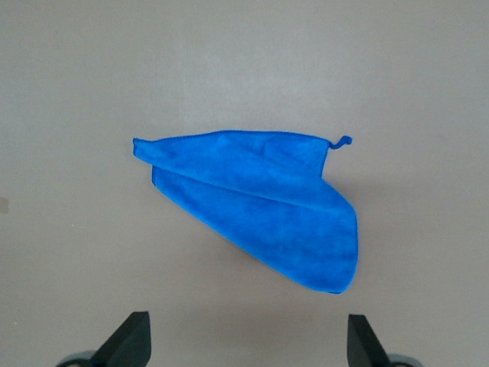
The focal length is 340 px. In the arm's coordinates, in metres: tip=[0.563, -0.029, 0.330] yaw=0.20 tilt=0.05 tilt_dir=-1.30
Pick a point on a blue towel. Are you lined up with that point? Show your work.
Blue towel: pixel (253, 184)
Spot straight below the gripper: (263, 201)
Gap right in the image ≈ -0.014 m
Gap up in the image ≈ 0.025 m
Image right, in the arm's axes = (cos(yaw), sin(yaw)) = (cos(0.20), sin(0.20)) = (0.980, 0.199)
Image up, in the arm's axes = (-sin(yaw), cos(yaw)) = (-0.199, 0.980)
Move = gap right × image right + gap up × image up = -0.014 × (0.980, 0.199) + 0.025 × (-0.199, 0.980) = (-0.019, 0.022) m
Goal = tip + move = (0.563, -0.029) + (-0.019, 0.022) = (0.544, -0.007) m
Distance to move = √((-0.019)² + 0.022²) = 0.029 m
Lined up (within 0.02 m)? 0.029 ≥ 0.02, so no
